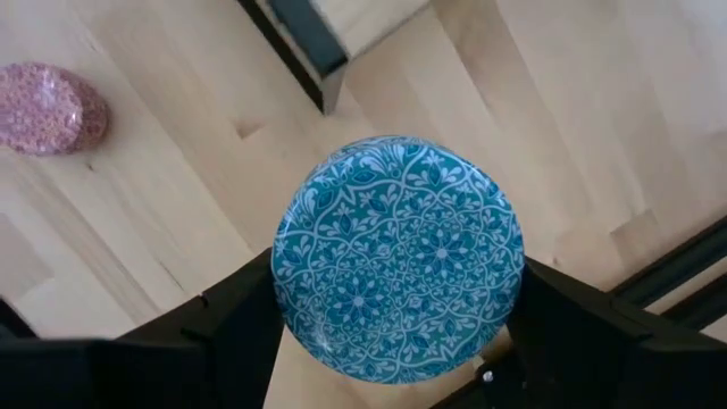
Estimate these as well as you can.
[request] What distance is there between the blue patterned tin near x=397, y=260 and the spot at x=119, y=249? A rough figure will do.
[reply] 297 millimetres
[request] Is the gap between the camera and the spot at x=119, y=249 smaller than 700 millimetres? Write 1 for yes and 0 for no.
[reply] 1
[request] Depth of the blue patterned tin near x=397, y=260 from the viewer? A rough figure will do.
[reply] 82 millimetres
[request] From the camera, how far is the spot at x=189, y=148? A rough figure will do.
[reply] 290 millimetres
